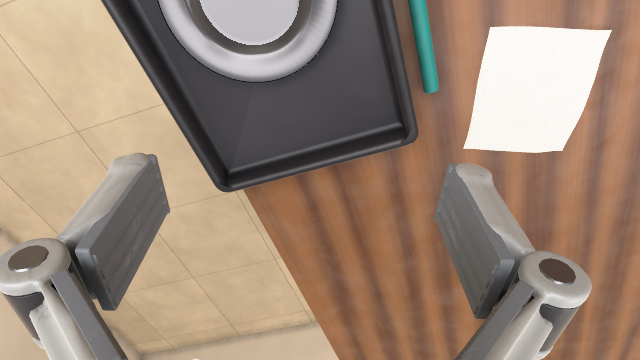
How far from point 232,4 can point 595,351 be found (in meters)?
0.853

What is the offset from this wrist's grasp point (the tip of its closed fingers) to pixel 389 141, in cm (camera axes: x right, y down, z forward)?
(8.1, -4.4, 28.2)

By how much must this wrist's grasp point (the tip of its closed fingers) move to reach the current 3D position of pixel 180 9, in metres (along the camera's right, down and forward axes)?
(-0.119, -0.155, 0.212)

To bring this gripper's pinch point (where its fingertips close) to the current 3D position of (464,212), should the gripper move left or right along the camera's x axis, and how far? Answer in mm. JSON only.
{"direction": "right", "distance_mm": 49}

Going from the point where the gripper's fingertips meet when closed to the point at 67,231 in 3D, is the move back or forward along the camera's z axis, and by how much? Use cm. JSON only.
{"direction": "back", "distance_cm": 3.9}

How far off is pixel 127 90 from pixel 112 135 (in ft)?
0.630

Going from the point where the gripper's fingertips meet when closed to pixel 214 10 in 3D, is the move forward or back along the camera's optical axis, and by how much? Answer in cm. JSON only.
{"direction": "forward", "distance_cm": 22.1}

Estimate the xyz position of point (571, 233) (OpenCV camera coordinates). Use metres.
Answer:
(0.353, 0.075, 0.544)

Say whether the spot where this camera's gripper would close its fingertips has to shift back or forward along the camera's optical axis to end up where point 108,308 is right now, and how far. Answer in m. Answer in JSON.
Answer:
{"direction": "back", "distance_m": 0.031}

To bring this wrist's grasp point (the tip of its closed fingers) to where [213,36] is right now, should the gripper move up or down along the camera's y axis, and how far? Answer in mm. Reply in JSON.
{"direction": "up", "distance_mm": 138}

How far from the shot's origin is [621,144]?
457 millimetres

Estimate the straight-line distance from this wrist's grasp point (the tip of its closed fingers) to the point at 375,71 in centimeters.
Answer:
29.0

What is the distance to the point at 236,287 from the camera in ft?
5.945

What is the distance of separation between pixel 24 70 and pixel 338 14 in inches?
49.31

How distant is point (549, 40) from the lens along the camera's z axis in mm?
384

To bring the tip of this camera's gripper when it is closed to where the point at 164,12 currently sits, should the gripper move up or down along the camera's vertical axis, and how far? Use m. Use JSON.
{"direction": "up", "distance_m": 0.153}

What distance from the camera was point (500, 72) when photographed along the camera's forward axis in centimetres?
40.4

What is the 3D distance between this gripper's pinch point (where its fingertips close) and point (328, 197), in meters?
0.371

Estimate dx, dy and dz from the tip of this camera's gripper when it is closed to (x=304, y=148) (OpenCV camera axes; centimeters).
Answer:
(-1.2, -3.9, 31.5)

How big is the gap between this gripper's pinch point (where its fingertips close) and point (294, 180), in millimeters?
354
